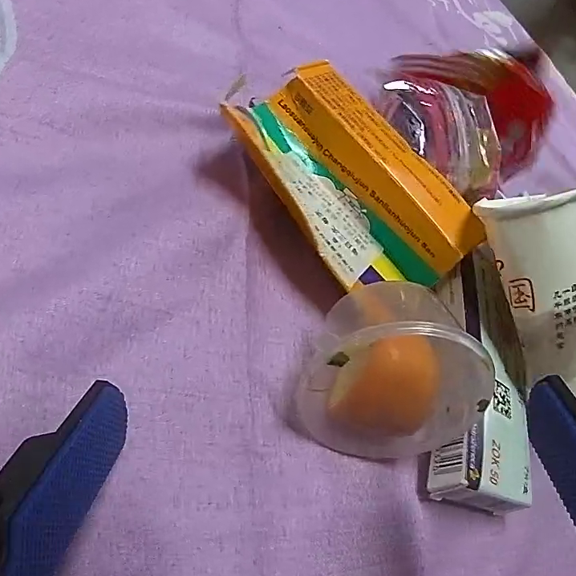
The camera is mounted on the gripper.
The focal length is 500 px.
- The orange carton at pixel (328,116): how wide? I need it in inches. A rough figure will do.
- ~1 in
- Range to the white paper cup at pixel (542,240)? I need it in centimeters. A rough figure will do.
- ~16 cm
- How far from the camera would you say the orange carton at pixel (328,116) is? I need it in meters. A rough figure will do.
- ~0.19 m
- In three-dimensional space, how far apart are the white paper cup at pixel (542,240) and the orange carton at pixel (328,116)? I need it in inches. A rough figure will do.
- ~4 in
